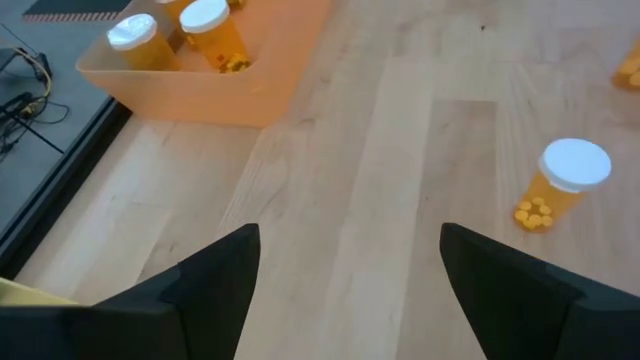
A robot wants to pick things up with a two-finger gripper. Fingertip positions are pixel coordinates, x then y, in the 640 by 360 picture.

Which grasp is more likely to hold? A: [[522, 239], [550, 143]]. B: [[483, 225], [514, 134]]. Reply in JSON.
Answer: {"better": "A", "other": "slips"}

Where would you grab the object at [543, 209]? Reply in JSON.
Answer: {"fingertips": [[508, 169], [602, 219]]}

